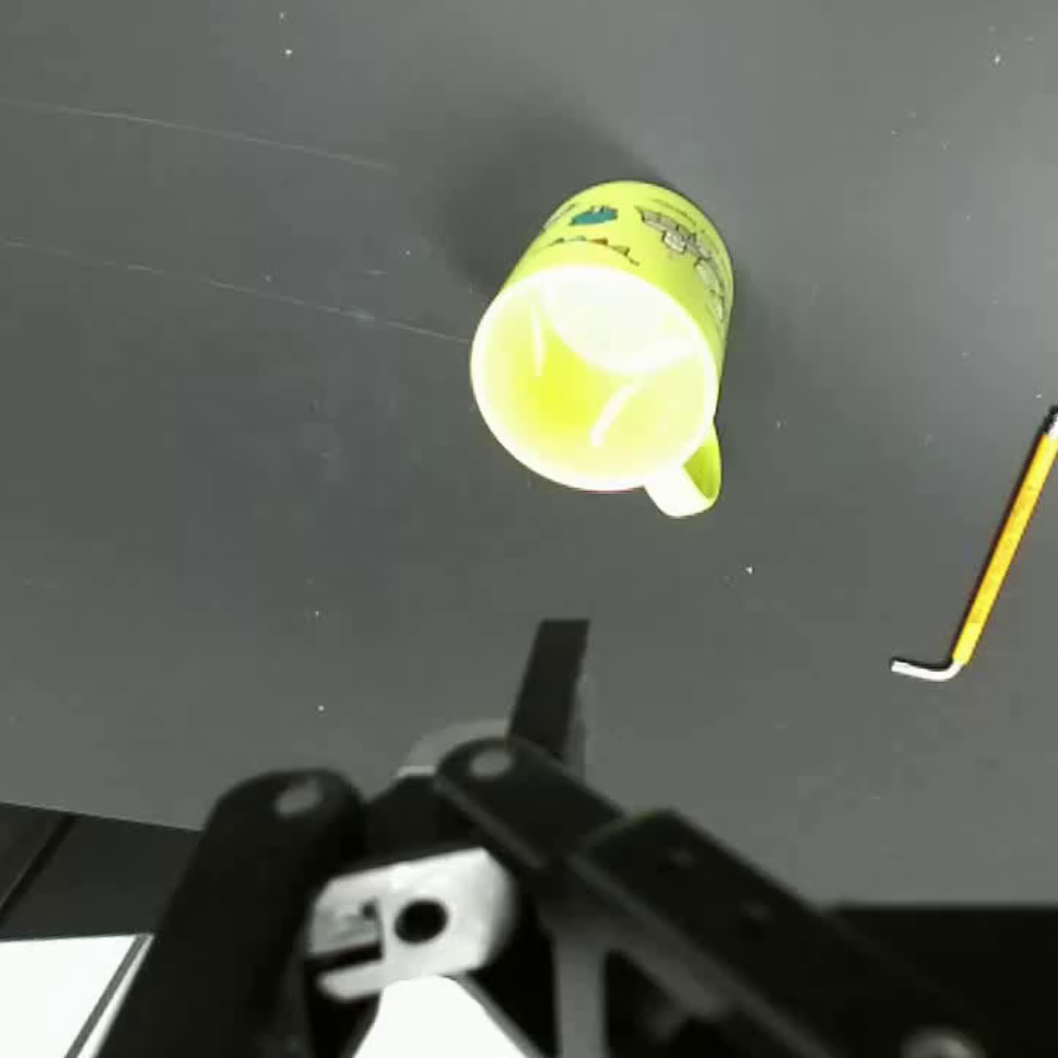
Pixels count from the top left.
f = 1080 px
Input: Along whichever side is longest, how long is the mug at [598, 343] in millimetres? Just the number.
Output: 122
Input: How far away does the mug at [598, 343] sit from the point where this was shot in millimetres? Just the number.
Output: 457
Input: The mug at [598, 343] width in millimetres? Just the number.
Output: 83
